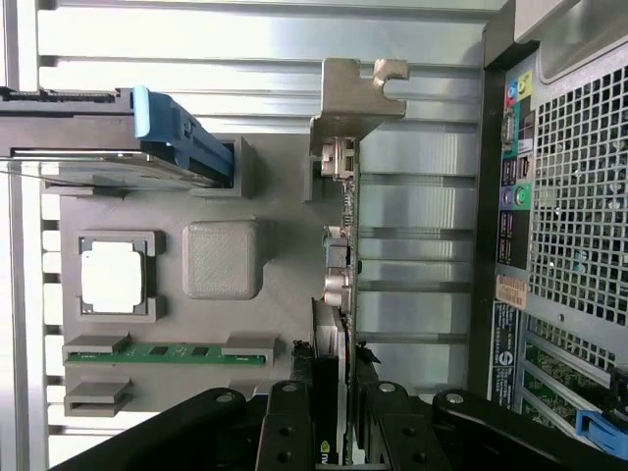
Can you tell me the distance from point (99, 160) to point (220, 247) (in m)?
0.054

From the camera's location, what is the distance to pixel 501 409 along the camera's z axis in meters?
0.095

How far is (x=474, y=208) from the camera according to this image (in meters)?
0.278

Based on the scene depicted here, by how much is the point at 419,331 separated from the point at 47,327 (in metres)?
0.284

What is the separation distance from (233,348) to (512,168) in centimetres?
22.3

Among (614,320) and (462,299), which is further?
(462,299)

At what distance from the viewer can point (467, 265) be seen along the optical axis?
28.9 cm

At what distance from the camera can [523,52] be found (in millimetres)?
234

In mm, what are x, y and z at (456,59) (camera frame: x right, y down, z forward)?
(105, -132, 280)

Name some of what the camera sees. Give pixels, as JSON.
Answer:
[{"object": "gpu", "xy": [344, 227]}]

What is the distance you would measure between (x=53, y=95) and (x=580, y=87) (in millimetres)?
232

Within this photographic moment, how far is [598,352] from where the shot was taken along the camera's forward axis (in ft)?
0.578

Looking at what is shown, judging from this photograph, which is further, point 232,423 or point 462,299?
point 462,299

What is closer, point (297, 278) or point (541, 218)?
point (541, 218)

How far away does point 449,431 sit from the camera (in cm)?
9.7

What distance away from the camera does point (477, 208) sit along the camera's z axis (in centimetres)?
27.0

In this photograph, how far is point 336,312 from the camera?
0.148m

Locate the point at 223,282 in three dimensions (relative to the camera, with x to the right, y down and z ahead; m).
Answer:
(-0.033, 0.015, 0.143)
